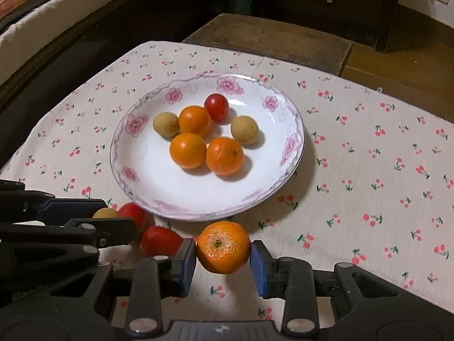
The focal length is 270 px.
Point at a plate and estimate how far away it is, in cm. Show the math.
Location: (147, 181)
Endpoints: (113, 173), (302, 120)
Span in the image = √((302 - 113)² + (173 - 120)²) = 196 px
Physical span ≈ 18.0 cm
Depth = focal length · physical span / span in the image = 270 · 18.0 / 196 = 24.8 cm
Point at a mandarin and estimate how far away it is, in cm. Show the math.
Location: (223, 247)
Endpoints: (223, 221), (223, 274)
Span in the image = 274 - 221 = 53 px
Physical span ≈ 2.9 cm
Depth = focal length · physical span / span in the image = 270 · 2.9 / 53 = 14.8 cm
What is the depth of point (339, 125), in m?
0.274
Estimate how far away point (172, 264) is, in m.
0.106
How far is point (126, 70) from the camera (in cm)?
38.2
